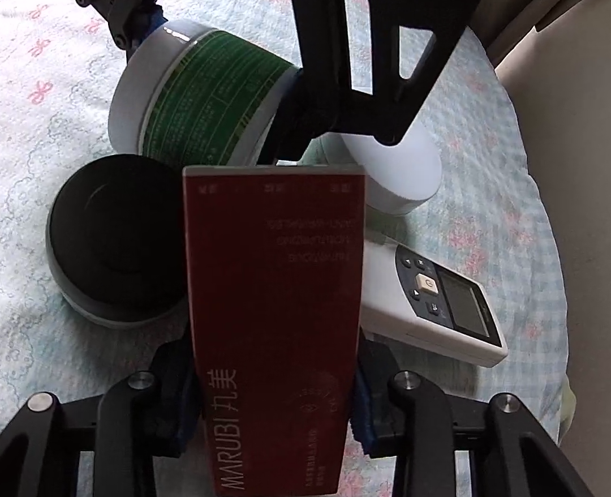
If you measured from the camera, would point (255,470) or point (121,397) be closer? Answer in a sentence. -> It's point (121,397).
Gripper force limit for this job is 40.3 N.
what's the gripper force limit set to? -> The gripper force limit is 40.3 N.
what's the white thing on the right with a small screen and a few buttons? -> Looks like a remote control
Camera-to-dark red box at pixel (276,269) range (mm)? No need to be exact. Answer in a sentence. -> The dark red box at pixel (276,269) sits about 77 mm away.
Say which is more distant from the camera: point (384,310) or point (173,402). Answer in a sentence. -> My answer is point (384,310).
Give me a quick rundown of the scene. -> A gripper is holding a dark red MARUBI box upright in front of the camera, with another black gripper or arm part reaching in from the top. Behind it, on a patterned fabric surface, are a white jar with a green label, a round container with a black top, another round white object and a white handheld device with a screen.
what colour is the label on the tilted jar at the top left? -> The label is green.
